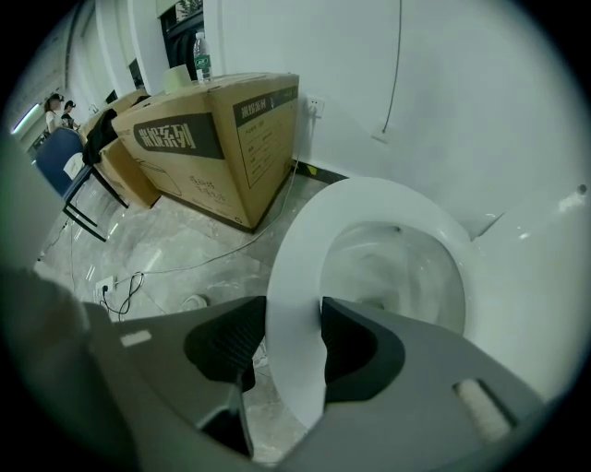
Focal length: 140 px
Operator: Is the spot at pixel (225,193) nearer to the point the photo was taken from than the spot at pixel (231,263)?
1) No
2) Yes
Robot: 2
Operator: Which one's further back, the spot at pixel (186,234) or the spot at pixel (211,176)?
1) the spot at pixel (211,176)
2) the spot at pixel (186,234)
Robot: 2
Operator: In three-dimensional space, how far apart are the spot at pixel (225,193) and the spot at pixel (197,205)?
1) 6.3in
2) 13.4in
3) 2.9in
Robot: 2
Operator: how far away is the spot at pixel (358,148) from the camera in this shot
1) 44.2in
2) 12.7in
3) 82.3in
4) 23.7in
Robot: 4
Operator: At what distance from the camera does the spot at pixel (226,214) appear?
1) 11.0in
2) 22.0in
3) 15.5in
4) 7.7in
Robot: 2
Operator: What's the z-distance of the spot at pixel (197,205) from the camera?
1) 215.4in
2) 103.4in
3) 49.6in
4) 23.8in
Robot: 4
